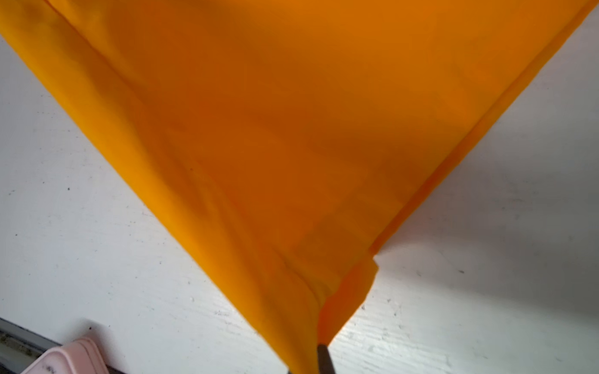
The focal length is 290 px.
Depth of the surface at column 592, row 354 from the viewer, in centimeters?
14.4 cm

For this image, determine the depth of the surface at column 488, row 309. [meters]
0.161 m

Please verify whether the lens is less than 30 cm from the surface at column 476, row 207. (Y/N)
Y

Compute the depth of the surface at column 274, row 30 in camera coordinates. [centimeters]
18.6 cm

